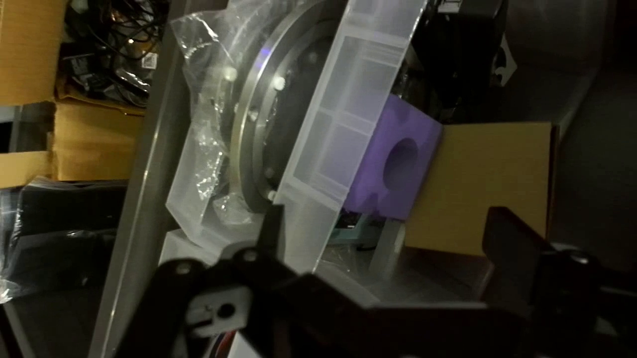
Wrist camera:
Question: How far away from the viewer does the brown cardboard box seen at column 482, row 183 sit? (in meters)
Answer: 0.267 meters.

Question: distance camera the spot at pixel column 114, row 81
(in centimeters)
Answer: 52.6 centimeters.

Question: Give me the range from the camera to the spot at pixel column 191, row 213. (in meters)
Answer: 0.310 meters.

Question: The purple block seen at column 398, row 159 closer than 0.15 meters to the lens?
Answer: No.

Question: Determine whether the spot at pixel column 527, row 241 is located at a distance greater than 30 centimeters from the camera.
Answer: No.

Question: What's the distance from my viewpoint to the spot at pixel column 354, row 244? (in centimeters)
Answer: 34.0 centimeters.

